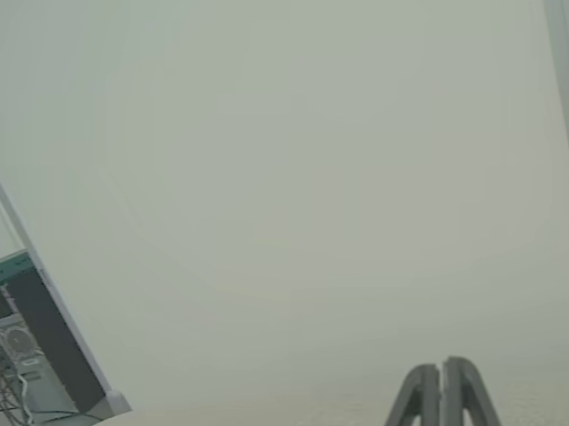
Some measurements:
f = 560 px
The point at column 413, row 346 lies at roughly 77 cm from the camera.
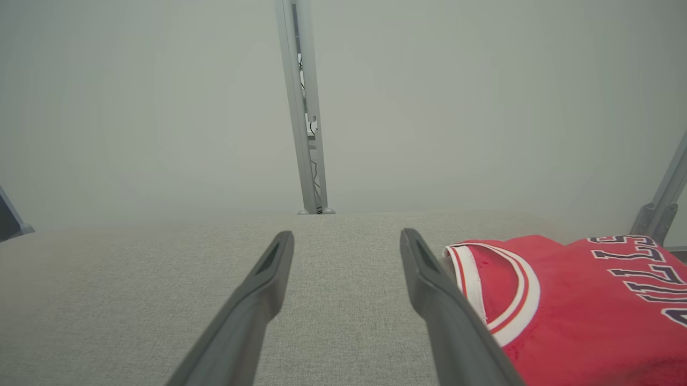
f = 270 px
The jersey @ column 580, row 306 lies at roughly 20 cm from the camera.
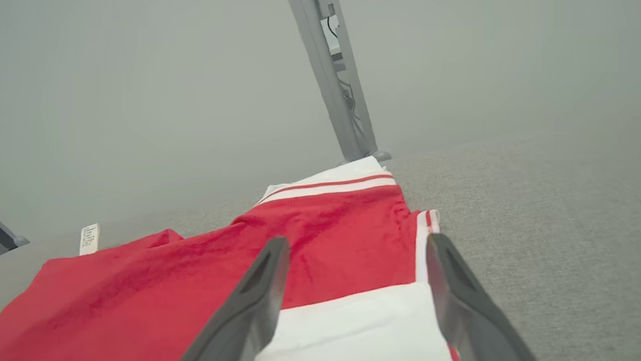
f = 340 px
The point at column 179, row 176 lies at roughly 77 cm from the camera.
